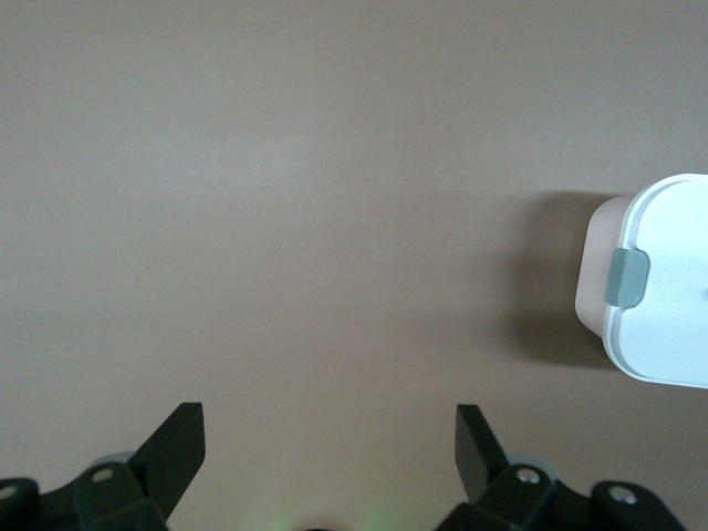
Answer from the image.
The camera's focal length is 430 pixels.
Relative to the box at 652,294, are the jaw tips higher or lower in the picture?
lower
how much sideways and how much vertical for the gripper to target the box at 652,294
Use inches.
right 12.7, then up 0.4
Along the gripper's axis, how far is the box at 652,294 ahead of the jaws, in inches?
11.4
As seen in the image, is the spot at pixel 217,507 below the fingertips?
yes
